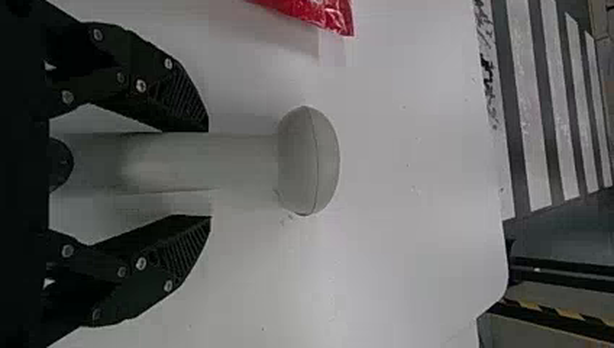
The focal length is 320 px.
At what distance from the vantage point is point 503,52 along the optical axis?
2518 mm

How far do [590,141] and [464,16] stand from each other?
491.9 cm

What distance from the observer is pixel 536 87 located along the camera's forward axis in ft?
9.66

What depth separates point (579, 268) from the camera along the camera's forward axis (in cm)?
197.9

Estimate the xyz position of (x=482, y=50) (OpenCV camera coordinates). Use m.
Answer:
(1.254, -0.900, 2.290)

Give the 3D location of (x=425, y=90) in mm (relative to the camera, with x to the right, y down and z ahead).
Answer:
(137, -99, 379)

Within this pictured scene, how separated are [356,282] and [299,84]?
180 mm

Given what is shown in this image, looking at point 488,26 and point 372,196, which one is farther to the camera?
point 488,26

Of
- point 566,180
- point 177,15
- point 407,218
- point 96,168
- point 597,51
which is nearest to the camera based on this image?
point 96,168

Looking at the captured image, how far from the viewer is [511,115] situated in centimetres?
251.9

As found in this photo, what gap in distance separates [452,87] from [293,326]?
0.36 m

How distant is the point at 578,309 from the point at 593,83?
4.22 metres

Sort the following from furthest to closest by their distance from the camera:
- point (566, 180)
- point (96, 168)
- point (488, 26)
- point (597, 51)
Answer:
point (597, 51), point (566, 180), point (488, 26), point (96, 168)

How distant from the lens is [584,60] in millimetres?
4250

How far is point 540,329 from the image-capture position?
71.66 inches

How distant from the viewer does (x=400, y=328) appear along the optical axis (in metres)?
0.31

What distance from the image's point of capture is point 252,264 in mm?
221

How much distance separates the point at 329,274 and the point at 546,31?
4.22 meters

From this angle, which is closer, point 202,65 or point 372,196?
point 202,65

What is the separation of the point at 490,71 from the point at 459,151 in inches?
92.09

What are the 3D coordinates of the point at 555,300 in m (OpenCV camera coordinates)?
(1.459, 0.769, 1.869)

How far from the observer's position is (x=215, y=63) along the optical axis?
0.720 ft

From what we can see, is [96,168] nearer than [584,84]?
Yes
